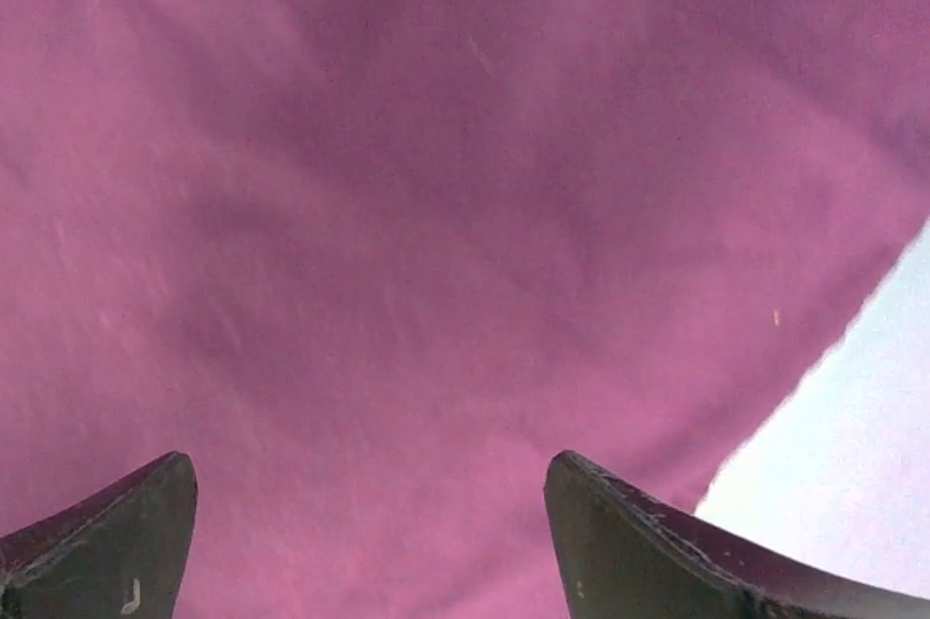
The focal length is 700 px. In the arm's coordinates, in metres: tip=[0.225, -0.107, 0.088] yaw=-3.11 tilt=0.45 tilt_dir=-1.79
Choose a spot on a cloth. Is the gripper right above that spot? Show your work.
Cloth: at (383, 240)
Going straight down, the gripper lands at: (340, 321)
Offset right in the picture: about 0.014 m
Offset up in the picture: about 0.026 m
Picture right, in the arm's axes = (cos(yaw), sin(yaw)) = (cos(-3.11), sin(-3.11)) = (-1.000, -0.032)
Picture up, in the arm's axes = (-sin(yaw), cos(yaw)) = (0.032, -1.000)
Move = offset right * picture right + offset up * picture up = 0.014 * (-1.000, -0.032) + 0.026 * (0.032, -1.000) = (-0.013, -0.026) m
Goal = tip + move = (0.225, -0.107) + (-0.013, -0.026) = (0.212, -0.133) m
Distance to move = sqrt((-0.013)^2 + (-0.026)^2) = 0.029 m
Lined up (within 0.02 m)? 0.029 >= 0.02, so no
